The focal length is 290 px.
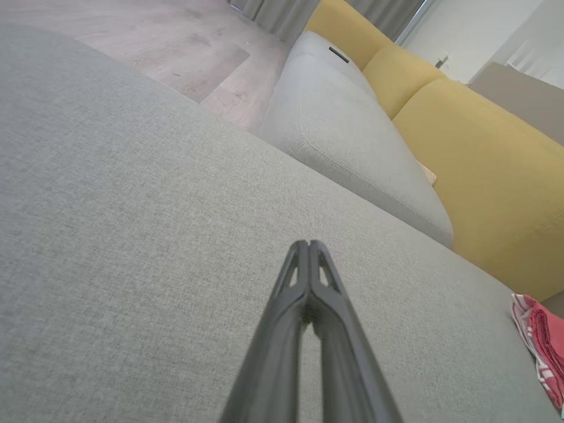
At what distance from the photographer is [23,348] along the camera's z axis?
0.429 ft

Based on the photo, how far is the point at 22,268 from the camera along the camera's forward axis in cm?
15.2

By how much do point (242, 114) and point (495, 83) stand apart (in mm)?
1343

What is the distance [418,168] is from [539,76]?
134.9 centimetres

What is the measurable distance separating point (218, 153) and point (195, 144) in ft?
0.08

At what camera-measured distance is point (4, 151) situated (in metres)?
0.19

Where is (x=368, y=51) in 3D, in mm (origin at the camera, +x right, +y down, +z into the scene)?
(758, -1409, 2514)

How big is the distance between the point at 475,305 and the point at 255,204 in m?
0.35

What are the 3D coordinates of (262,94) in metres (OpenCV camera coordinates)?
(-0.109, -0.686, 1.723)

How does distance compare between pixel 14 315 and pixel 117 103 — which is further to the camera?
pixel 117 103

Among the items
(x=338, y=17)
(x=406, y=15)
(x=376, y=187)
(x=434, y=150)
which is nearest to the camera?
(x=376, y=187)

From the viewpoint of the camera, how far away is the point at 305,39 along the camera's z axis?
197.0 cm

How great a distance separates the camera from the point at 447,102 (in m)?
1.21

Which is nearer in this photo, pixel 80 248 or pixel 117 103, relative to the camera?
pixel 80 248

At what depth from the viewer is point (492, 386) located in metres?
0.27

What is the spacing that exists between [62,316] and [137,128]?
0.19 meters

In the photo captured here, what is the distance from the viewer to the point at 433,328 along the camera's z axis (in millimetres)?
289

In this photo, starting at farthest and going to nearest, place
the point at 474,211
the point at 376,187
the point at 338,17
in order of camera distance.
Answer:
1. the point at 338,17
2. the point at 474,211
3. the point at 376,187

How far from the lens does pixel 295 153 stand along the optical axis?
63.2 cm

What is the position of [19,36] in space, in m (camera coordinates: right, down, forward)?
(-0.270, -0.180, 0.308)

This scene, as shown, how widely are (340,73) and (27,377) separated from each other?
1.53 metres

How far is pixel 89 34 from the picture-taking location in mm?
1135

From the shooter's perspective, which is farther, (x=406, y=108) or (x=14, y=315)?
(x=406, y=108)
